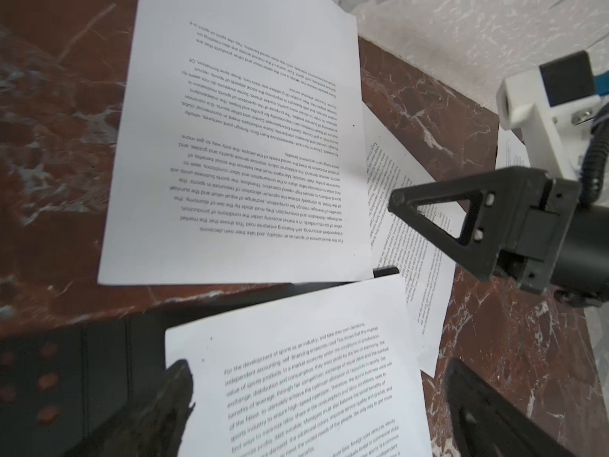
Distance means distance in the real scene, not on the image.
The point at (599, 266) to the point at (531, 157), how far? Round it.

approximately 0.08 m

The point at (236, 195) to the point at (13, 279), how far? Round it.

approximately 0.13 m

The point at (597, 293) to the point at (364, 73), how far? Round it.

approximately 0.29 m

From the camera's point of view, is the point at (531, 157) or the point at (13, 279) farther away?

the point at (531, 157)

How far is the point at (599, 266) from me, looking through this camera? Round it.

approximately 0.15 m

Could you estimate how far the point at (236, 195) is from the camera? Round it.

approximately 0.21 m

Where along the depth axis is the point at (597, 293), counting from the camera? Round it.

approximately 0.15 m

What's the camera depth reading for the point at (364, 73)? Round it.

approximately 0.30 m

